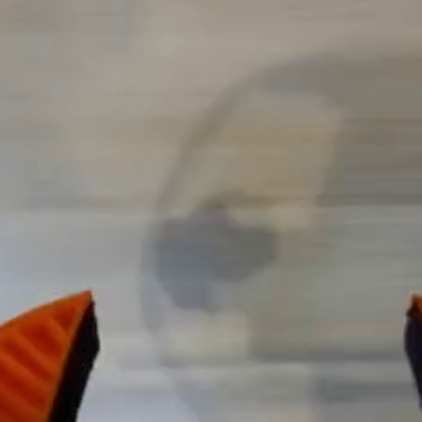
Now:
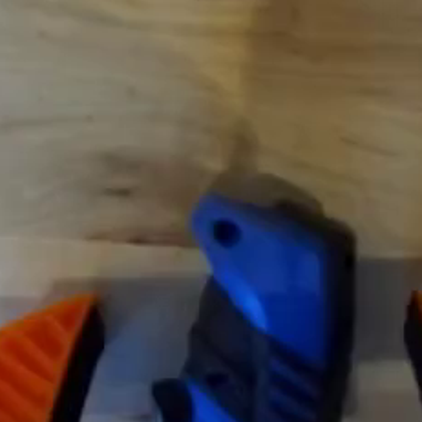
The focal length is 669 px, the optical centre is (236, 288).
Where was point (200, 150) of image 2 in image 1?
out of view
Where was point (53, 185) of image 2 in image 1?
out of view
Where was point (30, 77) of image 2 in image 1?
out of view
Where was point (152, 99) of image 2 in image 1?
out of view
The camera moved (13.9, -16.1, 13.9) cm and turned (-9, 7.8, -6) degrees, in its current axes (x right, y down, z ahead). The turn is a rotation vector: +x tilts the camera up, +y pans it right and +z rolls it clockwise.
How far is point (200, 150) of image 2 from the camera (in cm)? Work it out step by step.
Same point in image 1: out of view, so can't triangulate
Depth ≈ 18.8 cm
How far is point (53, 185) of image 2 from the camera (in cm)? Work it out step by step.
Same point in image 1: out of view, so can't triangulate
Depth ≈ 18.8 cm
